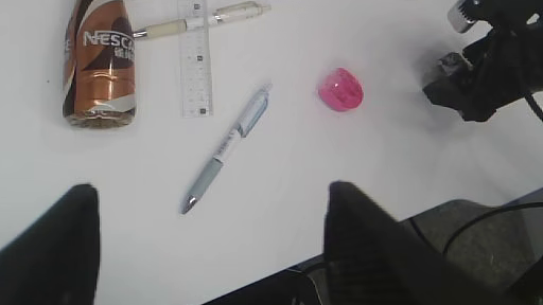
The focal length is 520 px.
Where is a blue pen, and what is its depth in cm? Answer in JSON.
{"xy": [257, 106], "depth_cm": 48.7}
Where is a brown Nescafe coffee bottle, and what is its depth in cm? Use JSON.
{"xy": [99, 42], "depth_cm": 40.9}
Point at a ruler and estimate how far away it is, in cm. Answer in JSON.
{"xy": [195, 53], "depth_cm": 48.7}
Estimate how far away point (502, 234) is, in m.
1.387
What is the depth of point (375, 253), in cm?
9.0
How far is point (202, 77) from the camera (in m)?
0.483
